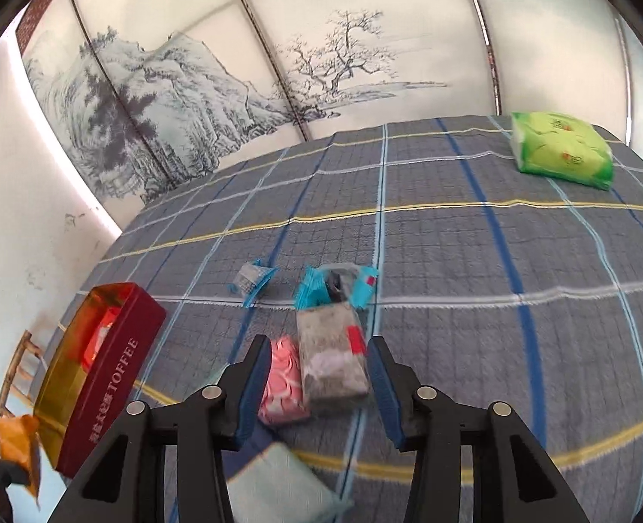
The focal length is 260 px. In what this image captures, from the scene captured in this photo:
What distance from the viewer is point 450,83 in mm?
435

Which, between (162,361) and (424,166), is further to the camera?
(424,166)

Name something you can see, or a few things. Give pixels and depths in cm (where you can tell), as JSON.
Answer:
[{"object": "bright blue twisted wrapper", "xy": [317, 289], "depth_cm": 17.7}, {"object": "soft green tissue pack", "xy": [561, 150]}, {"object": "pink patterned sweet", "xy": [280, 386], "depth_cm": 13.0}]

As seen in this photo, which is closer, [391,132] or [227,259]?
[227,259]

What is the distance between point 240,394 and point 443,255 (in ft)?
0.566

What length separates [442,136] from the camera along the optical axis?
0.344 m

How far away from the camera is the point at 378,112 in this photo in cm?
53.8

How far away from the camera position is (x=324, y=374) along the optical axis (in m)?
0.127

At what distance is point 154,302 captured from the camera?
0.245 m

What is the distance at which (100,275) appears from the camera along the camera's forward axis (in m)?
0.466

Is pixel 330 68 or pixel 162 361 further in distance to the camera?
pixel 330 68

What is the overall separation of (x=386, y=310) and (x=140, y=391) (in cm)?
23.7

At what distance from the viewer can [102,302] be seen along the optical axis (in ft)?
0.984

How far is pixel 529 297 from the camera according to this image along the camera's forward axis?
0.446 feet

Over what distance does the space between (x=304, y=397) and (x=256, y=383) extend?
4.7 centimetres

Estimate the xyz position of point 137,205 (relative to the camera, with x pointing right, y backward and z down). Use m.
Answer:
(-0.740, -0.865, -0.236)

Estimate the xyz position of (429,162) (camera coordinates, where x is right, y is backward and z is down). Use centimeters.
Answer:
(13.5, -29.5, -12.4)

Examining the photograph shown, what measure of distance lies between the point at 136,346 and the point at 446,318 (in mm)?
278
